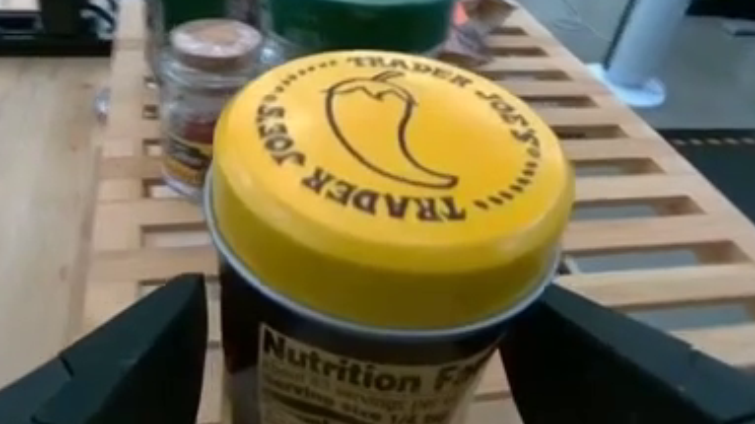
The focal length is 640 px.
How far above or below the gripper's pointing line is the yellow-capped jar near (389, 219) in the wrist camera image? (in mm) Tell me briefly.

28 mm up in the tool frame.

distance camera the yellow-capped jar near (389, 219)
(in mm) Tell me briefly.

Somewhere near 73 mm.

